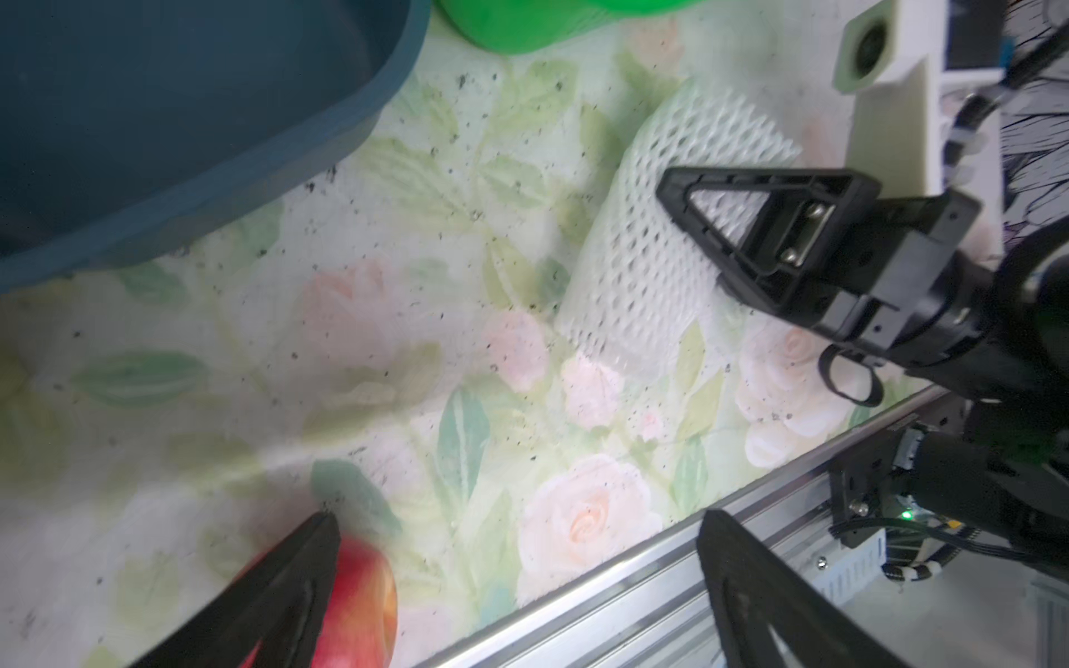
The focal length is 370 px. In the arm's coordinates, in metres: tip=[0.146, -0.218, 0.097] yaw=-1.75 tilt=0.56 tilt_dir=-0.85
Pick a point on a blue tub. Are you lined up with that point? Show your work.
Blue tub: at (176, 107)
Spot straight below the gripper: (455, 428)
Offset right in the picture ≈ -0.099 m
Offset up in the picture ≈ 0.122 m
Picture right, in the arm's axes = (cos(yaw), sin(yaw)) = (cos(-1.75), sin(-1.75)) = (-0.178, -0.984)
Picture up, in the arm's axes = (-sin(yaw), cos(yaw)) = (0.984, -0.178)
Move = offset right · picture right + offset up · picture up = -0.099 · (-0.178, -0.984) + 0.122 · (0.984, -0.178) = (0.138, 0.076) m
New position = tip + move = (0.146, -0.218) + (0.138, 0.076) = (0.284, -0.142) m
Distance to move = √(0.138² + 0.076²) = 0.158 m
Lined up (within 0.02 m)? 0.158 ≥ 0.02, so no
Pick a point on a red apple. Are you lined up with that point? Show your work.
Red apple: at (358, 634)
Spot straight below the gripper: (455, 428)
Offset right in the picture ≈ -0.042 m
Offset up in the picture ≈ -0.050 m
Picture right, in the arm's axes = (cos(yaw), sin(yaw)) = (cos(-1.75), sin(-1.75)) = (-0.178, -0.984)
Picture up, in the arm's axes = (-sin(yaw), cos(yaw)) = (0.984, -0.178)
Move = offset right · picture right + offset up · picture up = -0.042 · (-0.178, -0.984) + (-0.050) · (0.984, -0.178) = (-0.042, 0.050) m
New position = tip + move = (0.146, -0.218) + (-0.042, 0.050) = (0.104, -0.168) m
Distance to move = √((-0.042)² + 0.050²) = 0.065 m
Lined up (within 0.02 m)? 0.065 ≥ 0.02, so no
